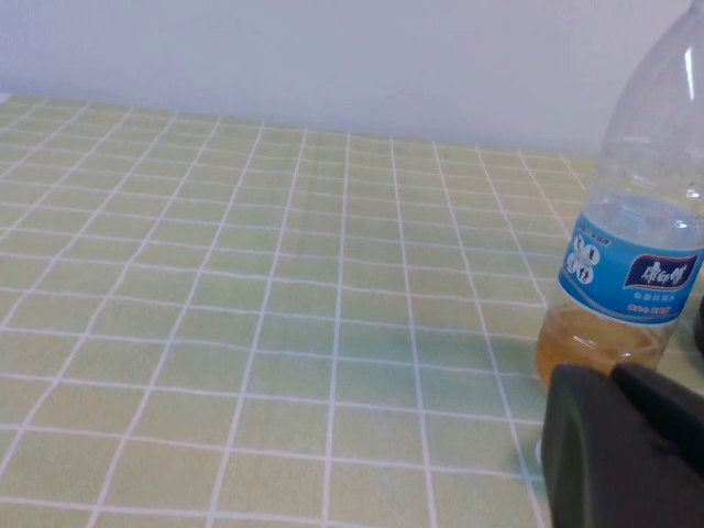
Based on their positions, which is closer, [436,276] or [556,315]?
[556,315]

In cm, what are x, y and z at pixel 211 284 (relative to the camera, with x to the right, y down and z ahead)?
(-8.9, 0.7, 43.3)

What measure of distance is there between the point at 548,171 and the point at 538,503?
44.9cm

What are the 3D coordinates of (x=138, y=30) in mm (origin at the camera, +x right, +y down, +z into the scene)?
(-213, -247, 679)

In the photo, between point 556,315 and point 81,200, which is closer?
point 556,315

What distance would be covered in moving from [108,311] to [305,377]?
0.129 meters

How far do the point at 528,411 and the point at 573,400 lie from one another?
27.4 centimetres

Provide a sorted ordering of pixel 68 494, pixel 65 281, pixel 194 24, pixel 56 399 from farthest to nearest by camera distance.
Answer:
1. pixel 194 24
2. pixel 65 281
3. pixel 56 399
4. pixel 68 494

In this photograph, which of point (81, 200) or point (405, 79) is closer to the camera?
point (81, 200)

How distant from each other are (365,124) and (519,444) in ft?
1.533

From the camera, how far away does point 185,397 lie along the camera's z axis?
340mm

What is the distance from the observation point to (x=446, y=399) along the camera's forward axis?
359 mm

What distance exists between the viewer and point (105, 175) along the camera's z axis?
1.858 feet

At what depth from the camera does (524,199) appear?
0.612m

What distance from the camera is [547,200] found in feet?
2.019

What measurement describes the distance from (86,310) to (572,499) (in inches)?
14.61

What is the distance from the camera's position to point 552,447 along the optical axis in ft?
0.347

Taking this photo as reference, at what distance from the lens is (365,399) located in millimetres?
352

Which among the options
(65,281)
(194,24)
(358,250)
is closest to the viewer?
(65,281)

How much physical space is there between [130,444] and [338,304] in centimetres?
16.3

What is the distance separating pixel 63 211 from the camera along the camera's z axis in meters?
0.502

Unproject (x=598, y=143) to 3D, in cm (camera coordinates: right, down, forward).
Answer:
(27.3, -14.1, 72.9)

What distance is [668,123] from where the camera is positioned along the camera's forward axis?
29.1 centimetres
